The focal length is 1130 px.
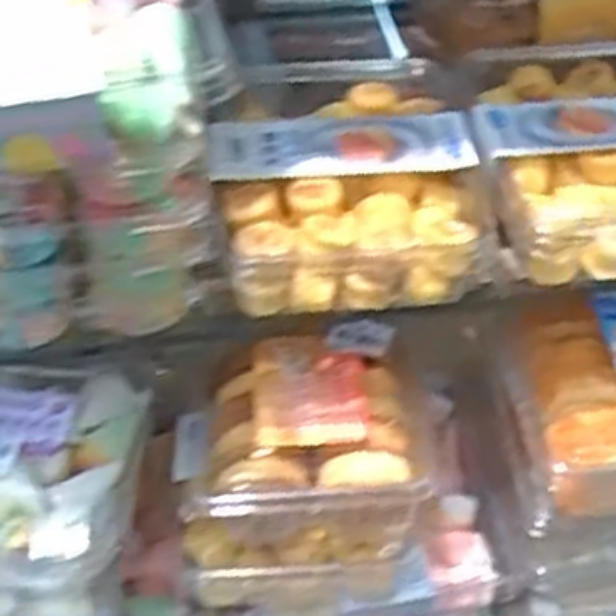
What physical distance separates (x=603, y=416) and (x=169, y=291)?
11.55 inches

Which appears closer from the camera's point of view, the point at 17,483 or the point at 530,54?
the point at 17,483

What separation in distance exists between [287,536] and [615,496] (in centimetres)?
21.1

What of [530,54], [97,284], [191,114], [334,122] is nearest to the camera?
[191,114]

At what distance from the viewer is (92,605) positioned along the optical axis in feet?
2.274

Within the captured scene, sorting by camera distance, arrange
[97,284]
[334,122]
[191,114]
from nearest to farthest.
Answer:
1. [191,114]
2. [97,284]
3. [334,122]

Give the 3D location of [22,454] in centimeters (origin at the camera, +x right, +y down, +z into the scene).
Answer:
(-16.8, 8.7, 68.0)

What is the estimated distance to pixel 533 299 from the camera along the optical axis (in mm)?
810

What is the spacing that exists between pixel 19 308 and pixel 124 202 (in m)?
0.090

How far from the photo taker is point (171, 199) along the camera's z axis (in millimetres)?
613

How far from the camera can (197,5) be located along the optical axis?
0.599 meters

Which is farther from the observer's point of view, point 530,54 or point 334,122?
point 530,54

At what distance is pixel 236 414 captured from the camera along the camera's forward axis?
2.374 feet

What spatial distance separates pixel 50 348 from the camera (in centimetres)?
65.9

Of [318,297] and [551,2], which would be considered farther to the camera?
[551,2]

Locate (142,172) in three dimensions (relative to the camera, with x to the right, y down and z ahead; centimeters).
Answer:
(-8.4, -6.9, 59.0)

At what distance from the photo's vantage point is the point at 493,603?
779 mm

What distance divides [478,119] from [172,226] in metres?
0.239

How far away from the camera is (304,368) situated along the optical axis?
738mm

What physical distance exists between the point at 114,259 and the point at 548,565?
366 millimetres

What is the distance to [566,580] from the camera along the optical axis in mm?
780

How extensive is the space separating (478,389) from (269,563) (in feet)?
1.267

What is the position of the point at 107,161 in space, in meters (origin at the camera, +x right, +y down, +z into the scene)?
(-0.100, -0.073, 0.576)
